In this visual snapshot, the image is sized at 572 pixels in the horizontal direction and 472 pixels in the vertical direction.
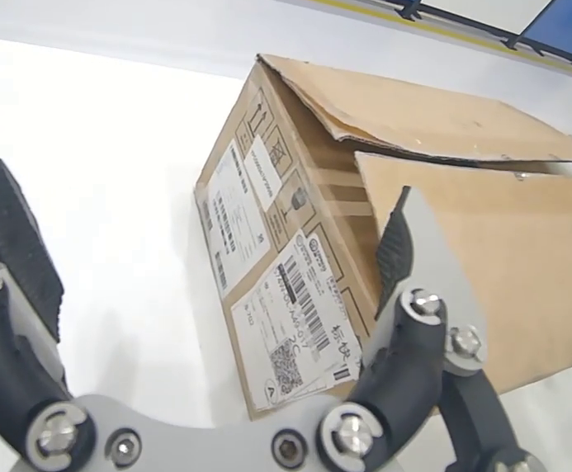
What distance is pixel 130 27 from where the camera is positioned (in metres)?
1.431

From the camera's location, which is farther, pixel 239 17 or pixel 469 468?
pixel 239 17

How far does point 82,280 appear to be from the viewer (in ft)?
0.963

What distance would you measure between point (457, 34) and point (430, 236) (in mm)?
3834

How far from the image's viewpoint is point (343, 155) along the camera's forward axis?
0.261 meters

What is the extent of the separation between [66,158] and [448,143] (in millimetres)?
315

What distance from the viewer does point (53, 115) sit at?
0.351 m

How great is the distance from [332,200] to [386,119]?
0.072 m

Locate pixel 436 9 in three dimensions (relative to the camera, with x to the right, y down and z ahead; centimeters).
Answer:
(119.5, -177.5, 308.8)

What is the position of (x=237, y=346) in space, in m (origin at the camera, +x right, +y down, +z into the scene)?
(-0.038, 0.085, 0.319)

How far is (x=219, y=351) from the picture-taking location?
1.068 ft

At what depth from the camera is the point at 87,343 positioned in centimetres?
27.6

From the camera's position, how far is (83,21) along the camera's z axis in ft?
4.321

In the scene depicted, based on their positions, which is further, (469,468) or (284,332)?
(284,332)

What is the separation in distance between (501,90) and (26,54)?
3.299 meters

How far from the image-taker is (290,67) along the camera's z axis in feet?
0.894

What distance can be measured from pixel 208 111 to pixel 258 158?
0.221m

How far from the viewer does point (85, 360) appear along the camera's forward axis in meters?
0.270

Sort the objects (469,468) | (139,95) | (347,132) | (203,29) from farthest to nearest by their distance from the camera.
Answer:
1. (203,29)
2. (139,95)
3. (347,132)
4. (469,468)

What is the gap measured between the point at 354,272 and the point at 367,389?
0.432 feet

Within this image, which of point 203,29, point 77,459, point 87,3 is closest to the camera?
point 77,459

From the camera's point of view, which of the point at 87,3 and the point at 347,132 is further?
the point at 87,3

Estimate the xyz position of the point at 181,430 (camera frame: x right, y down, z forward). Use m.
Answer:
(-0.016, 0.030, 0.064)
